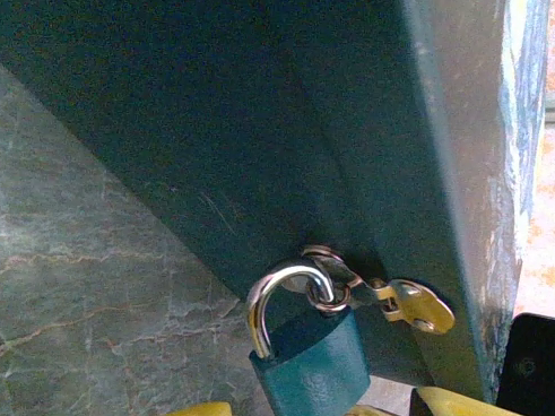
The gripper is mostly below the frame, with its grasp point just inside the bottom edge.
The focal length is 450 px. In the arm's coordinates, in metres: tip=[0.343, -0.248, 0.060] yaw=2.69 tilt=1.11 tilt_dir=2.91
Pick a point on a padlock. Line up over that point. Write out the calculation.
Padlock: at (312, 371)
Spot straight below the gripper: (158, 362)
Offset right in the picture ≈ -0.001 m
Offset up in the picture ≈ 0.009 m (as if seen from straight overhead; perspective puts the point's pixel below the landing spot)
Picture right, in the arm's axes = (cos(yaw), sin(yaw)) = (cos(2.69), sin(2.69)) = (-0.900, 0.436)
Picture up, in the arm's axes = (-sin(yaw), cos(yaw)) = (-0.436, -0.900)
Move = offset right × picture right + offset up × picture up = -0.001 × (-0.900, 0.436) + 0.009 × (-0.436, -0.900) = (-0.003, -0.009) m
New position = tip + move = (0.343, -0.248) + (-0.003, -0.009) = (0.340, -0.257) m
Length of the move = √((-0.003)² + (-0.009)²) = 0.009 m
Lined up before moving (within 0.02 m)? 0.009 < 0.02, so yes
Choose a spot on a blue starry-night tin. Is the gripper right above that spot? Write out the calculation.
Blue starry-night tin: at (298, 111)
Spot straight below the gripper: (158, 362)
Offset right in the picture ≈ -0.018 m (as if seen from straight overhead; perspective puts the point's pixel right of the landing spot)
Offset up in the picture ≈ 0.059 m
Picture right, in the arm's axes = (cos(yaw), sin(yaw)) = (cos(2.69), sin(2.69)) = (-0.900, 0.436)
Picture up, in the arm's axes = (-sin(yaw), cos(yaw)) = (-0.436, -0.900)
Move = offset right × picture right + offset up × picture up = -0.018 × (-0.900, 0.436) + 0.059 × (-0.436, -0.900) = (-0.010, -0.061) m
New position = tip + move = (0.343, -0.248) + (-0.010, -0.061) = (0.333, -0.309) m
Length of the move = √((-0.010)² + (-0.061)²) = 0.062 m
Lined up (within 0.02 m)? 0.062 ≥ 0.02, so no
